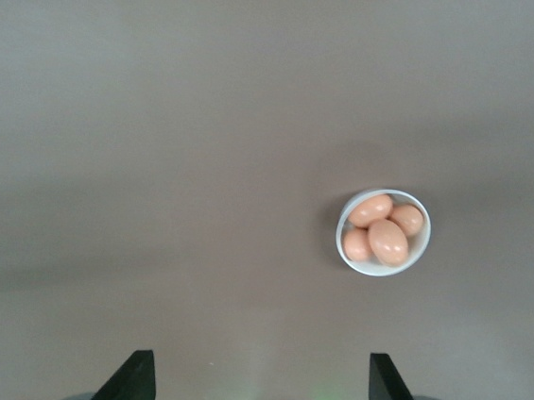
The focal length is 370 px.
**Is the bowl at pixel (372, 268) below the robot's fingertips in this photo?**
no

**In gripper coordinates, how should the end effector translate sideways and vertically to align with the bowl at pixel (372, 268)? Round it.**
12 centimetres right, 3 centimetres down

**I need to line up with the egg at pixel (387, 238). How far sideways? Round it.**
13 centimetres right

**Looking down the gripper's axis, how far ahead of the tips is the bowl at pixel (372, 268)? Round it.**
32 centimetres

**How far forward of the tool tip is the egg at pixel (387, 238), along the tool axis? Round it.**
28 centimetres

